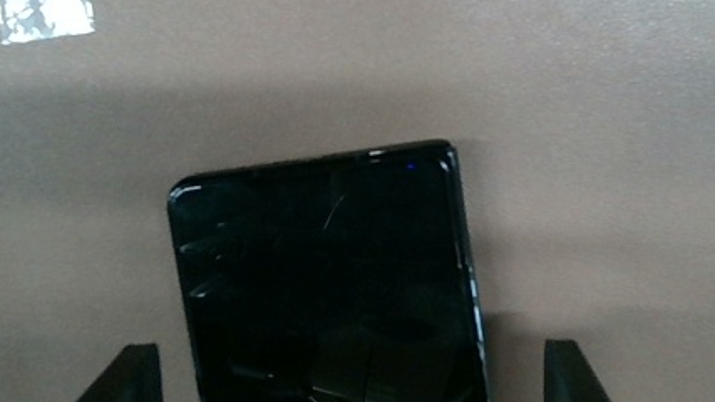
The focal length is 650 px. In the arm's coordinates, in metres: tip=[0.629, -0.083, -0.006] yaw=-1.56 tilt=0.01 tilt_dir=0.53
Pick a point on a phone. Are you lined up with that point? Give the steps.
Phone: pixel (334, 322)
Where the gripper would land: (356, 354)
Gap right in the image ≈ -0.004 m
Gap up in the image ≈ 0.015 m
Image right, in the arm's axes = (cos(yaw), sin(yaw)) = (cos(-1.56), sin(-1.56)) = (0.011, -1.000)
Image up, in the arm's axes = (-sin(yaw), cos(yaw)) = (1.000, 0.011)
Move = gap right × image right + gap up × image up = -0.004 × (0.011, -1.000) + 0.015 × (1.000, 0.011) = (0.015, 0.004) m
Goal = tip + move = (0.629, -0.083) + (0.015, 0.004) = (0.644, -0.079) m
Distance to move = √(0.015² + 0.004²) = 0.016 m
Lined up (within 0.02 m)? 0.016 < 0.02, so yes
